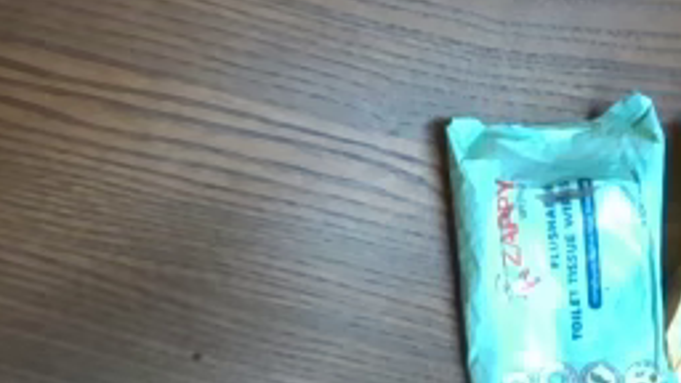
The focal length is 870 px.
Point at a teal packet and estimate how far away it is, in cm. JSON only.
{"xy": [557, 184], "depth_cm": 30.6}
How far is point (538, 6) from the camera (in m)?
0.33
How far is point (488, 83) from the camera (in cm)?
32.6
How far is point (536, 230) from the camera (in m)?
0.31
